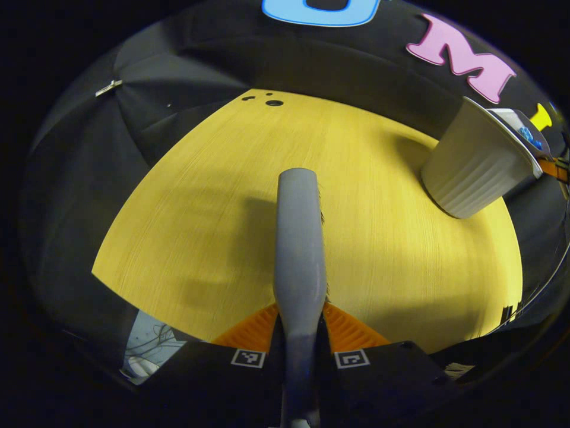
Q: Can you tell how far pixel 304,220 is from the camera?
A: I'd say 5.4 inches.
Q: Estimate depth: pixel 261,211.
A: 10.9 inches from the camera.
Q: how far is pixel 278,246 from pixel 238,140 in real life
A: roughly 12.9 inches
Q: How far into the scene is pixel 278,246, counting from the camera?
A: Pixel 278,246 sits about 5.2 inches away.
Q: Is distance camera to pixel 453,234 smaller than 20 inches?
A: yep
